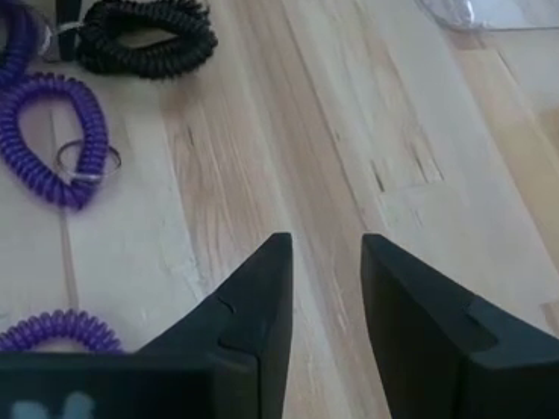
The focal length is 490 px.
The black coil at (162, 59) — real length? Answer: It measures roughly 5.8 cm.
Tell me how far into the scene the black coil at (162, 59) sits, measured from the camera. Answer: Maybe 21.3 cm.
